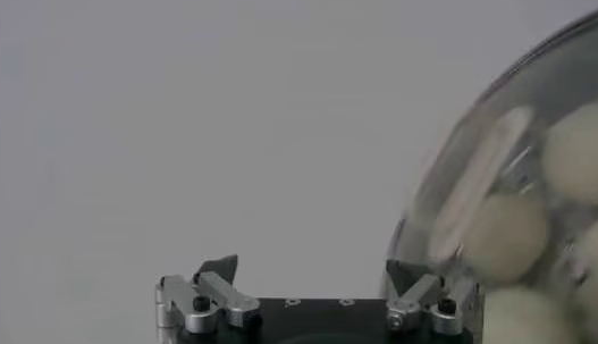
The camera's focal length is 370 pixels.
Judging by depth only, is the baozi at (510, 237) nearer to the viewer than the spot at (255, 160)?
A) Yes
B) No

A) Yes

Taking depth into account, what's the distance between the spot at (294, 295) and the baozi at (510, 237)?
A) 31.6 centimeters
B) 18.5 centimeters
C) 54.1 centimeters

A) 31.6 centimeters

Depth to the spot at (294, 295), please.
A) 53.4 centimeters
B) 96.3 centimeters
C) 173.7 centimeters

A) 53.4 centimeters

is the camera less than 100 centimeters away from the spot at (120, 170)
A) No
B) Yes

B) Yes

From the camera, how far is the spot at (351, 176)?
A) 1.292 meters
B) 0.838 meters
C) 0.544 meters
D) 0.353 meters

C) 0.544 meters

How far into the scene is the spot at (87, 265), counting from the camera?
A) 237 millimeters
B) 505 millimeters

B) 505 millimeters

